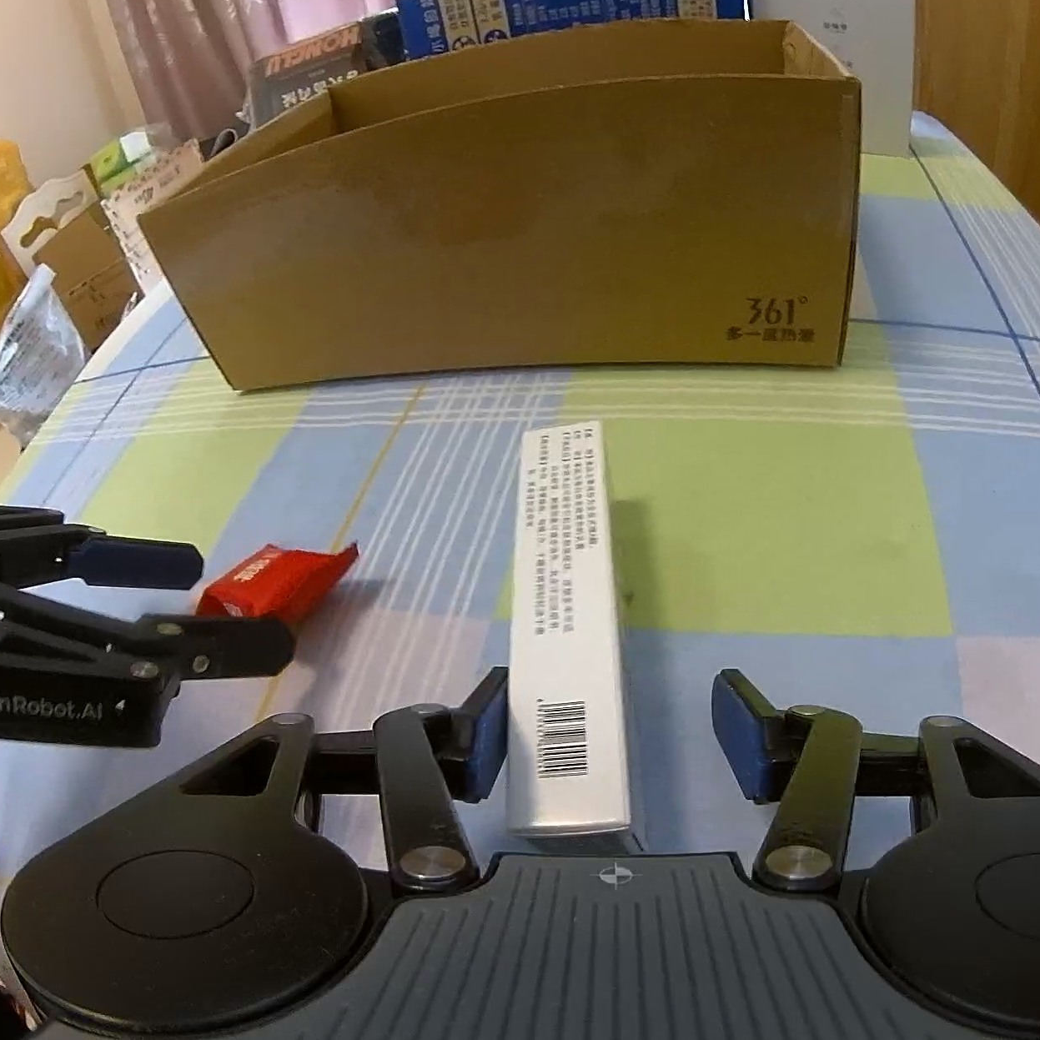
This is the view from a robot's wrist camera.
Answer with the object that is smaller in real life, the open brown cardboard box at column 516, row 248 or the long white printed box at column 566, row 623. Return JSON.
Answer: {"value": "long white printed box"}
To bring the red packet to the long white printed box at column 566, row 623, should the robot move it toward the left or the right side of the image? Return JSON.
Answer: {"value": "right"}
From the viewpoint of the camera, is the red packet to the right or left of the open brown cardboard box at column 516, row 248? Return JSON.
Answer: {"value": "left"}
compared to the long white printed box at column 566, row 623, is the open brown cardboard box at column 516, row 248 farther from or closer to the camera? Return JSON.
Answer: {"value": "farther"}
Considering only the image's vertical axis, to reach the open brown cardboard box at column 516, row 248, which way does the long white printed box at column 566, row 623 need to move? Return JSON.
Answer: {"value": "up"}
